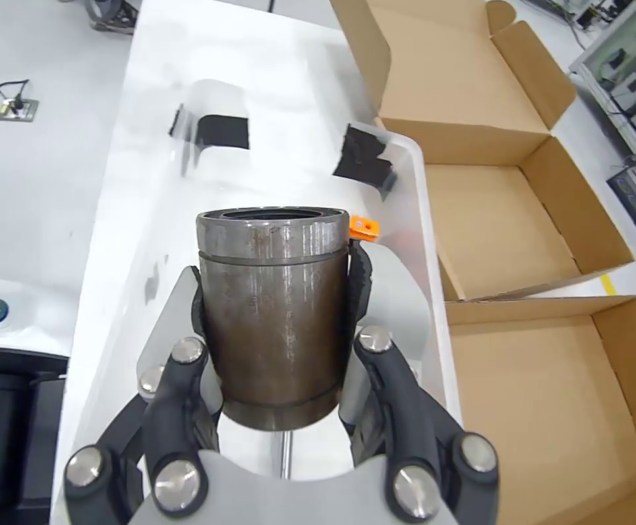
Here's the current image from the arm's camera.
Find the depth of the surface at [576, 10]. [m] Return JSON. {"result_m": 3.776}
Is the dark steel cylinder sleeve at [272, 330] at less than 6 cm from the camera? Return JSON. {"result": false}
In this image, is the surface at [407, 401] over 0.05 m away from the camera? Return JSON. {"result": true}
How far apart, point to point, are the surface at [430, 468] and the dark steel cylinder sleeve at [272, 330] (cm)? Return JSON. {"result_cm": 5.4}
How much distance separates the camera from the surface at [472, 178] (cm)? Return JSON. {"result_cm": 45.9}
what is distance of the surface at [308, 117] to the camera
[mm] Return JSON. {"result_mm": 410}
